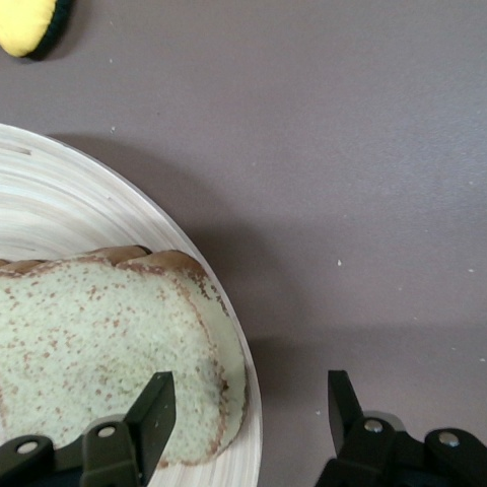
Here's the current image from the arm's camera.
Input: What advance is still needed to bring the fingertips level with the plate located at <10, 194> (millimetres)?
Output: 54mm
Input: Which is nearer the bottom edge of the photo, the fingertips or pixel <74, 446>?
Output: Pixel <74, 446>
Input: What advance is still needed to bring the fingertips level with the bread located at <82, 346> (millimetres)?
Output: 28mm
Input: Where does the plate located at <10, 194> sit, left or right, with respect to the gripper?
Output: Left
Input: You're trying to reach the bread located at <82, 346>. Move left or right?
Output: Left
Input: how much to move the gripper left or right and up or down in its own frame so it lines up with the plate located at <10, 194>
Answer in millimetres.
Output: 130mm to the left / 81mm up
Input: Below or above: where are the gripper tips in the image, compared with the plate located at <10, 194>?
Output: Below
